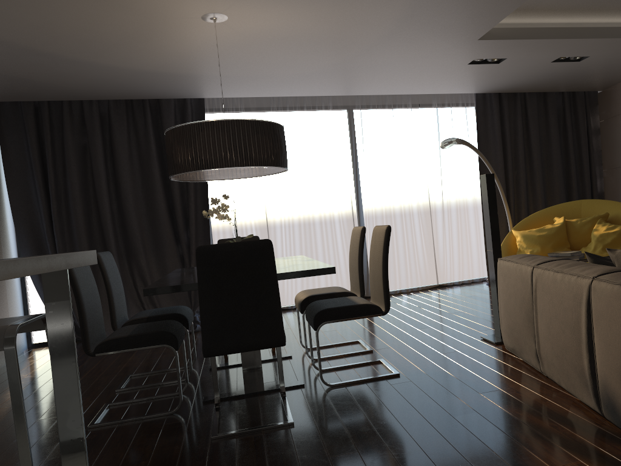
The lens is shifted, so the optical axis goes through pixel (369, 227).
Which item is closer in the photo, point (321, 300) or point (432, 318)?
point (321, 300)

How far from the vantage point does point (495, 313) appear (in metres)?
4.09

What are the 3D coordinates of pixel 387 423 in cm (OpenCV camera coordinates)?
(9, 97, 263)

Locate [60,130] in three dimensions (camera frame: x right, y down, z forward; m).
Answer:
(-3.25, -1.03, 5.62)

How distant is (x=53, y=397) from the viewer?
12.1 feet

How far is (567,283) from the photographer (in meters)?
2.61

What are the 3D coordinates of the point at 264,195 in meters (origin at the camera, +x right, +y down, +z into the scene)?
(-1.26, -0.39, 6.45)

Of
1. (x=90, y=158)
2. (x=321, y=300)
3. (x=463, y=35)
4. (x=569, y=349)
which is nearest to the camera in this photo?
(x=569, y=349)

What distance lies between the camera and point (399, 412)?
276 centimetres

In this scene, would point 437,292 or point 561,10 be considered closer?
point 561,10

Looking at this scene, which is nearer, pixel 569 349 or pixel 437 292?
pixel 569 349

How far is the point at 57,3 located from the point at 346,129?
12.8 feet

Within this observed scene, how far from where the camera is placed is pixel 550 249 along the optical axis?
5.48 m

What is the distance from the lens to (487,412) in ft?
8.72

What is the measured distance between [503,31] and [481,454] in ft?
12.5

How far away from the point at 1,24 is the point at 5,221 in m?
2.60

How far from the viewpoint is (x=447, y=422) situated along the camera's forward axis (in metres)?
2.58

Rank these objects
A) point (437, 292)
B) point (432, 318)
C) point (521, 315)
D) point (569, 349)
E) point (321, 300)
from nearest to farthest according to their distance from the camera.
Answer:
point (569, 349)
point (521, 315)
point (321, 300)
point (432, 318)
point (437, 292)

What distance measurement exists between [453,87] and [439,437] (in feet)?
16.0

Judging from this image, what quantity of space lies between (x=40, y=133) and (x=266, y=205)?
2.47 metres

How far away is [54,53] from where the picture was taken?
4.07m

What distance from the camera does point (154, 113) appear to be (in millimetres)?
5938

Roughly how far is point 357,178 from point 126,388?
3.96 meters
